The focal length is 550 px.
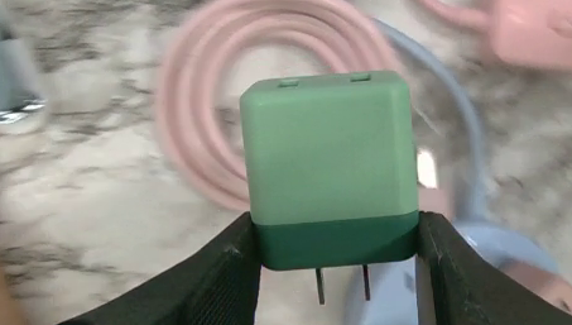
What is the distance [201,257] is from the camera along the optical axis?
113 mm

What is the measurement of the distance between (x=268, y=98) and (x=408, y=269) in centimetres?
14.5

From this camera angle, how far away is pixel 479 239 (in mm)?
244

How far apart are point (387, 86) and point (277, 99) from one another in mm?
25

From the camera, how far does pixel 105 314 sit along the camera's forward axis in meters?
0.086

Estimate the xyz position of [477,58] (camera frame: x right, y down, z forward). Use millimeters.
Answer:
(98, -53, 269)

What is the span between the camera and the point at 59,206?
257 mm

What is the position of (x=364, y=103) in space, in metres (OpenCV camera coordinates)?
(0.018, -0.014, 0.124)

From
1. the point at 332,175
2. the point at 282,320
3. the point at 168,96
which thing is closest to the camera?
the point at 332,175

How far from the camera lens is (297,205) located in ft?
0.428

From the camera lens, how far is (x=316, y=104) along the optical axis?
0.125 m

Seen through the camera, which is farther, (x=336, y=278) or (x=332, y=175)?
(x=336, y=278)

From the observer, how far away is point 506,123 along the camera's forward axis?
274 mm

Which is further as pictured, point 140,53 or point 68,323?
point 140,53

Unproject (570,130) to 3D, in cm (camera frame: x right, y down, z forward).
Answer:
(15.4, -1.7, 27.8)

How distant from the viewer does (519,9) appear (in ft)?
0.804

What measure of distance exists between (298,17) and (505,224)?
15.0 cm

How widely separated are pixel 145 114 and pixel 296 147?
14.7cm

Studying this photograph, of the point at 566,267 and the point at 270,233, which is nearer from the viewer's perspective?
the point at 270,233

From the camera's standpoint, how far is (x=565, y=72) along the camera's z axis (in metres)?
0.260

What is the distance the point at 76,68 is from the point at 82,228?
70 millimetres

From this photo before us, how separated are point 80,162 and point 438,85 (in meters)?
0.172

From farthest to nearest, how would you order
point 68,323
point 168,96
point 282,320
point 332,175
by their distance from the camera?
point 282,320 → point 168,96 → point 332,175 → point 68,323
